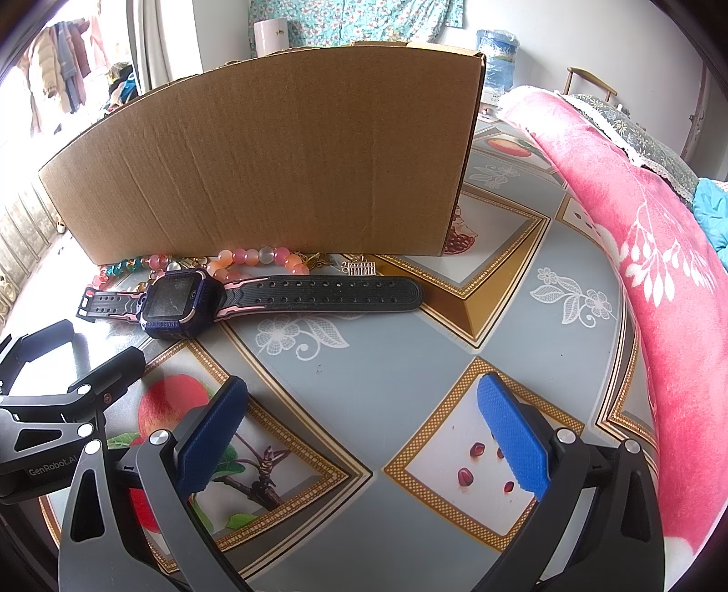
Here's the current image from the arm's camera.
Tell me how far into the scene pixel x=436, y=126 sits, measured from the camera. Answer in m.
0.115 m.
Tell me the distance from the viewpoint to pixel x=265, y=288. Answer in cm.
16.8 cm.
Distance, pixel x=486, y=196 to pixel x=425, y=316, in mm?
163 mm.
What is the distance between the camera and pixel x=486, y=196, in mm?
245 mm.
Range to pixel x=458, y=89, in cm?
9.6 cm.
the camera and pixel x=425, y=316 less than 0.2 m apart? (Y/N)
Y.
